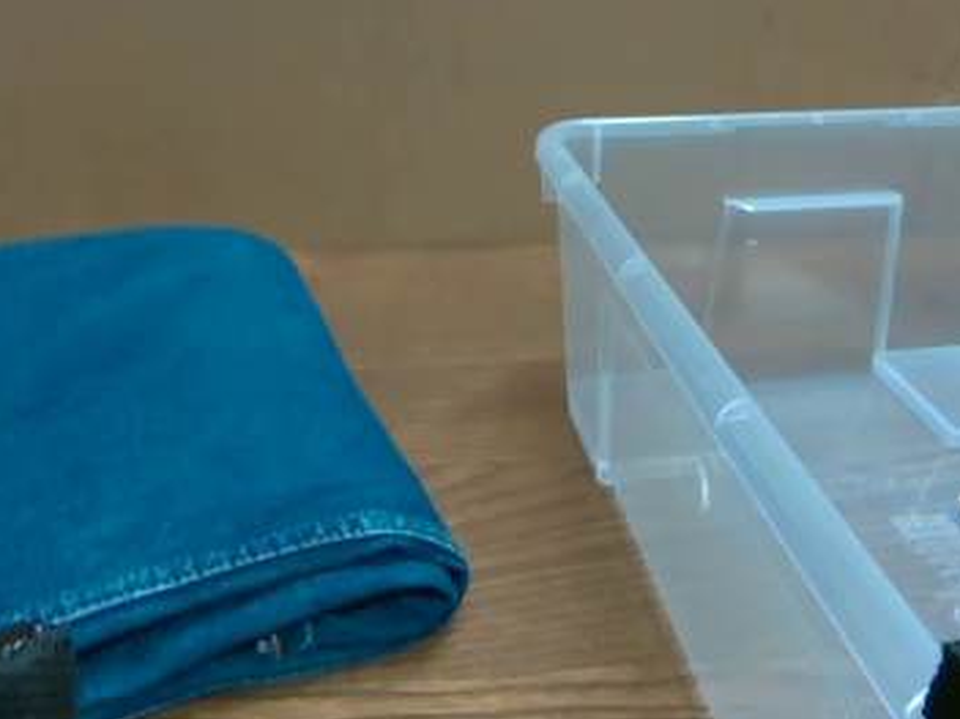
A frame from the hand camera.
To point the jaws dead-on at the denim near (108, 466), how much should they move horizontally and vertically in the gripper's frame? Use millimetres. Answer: 136mm left / 96mm down.
